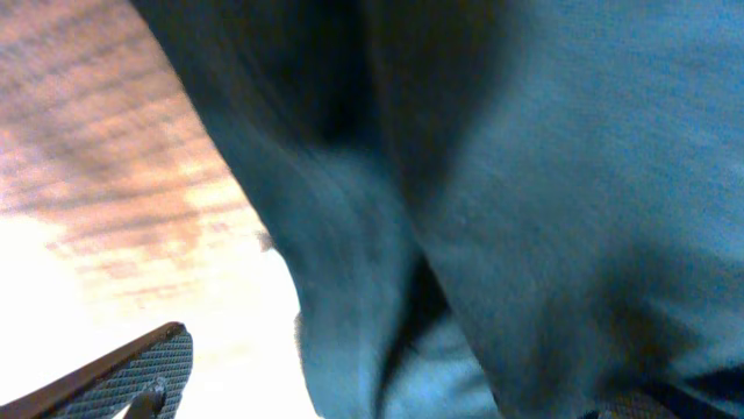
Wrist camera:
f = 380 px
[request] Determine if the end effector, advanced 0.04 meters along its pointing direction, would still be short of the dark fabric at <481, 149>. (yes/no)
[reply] no
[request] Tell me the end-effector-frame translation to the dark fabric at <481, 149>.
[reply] 0.028 meters to the right / 0.044 meters up / 0.022 meters forward
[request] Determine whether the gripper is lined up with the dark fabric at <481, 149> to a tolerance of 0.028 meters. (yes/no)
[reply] no
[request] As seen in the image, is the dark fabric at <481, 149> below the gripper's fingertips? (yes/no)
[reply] no
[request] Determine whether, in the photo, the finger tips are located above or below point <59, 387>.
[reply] above
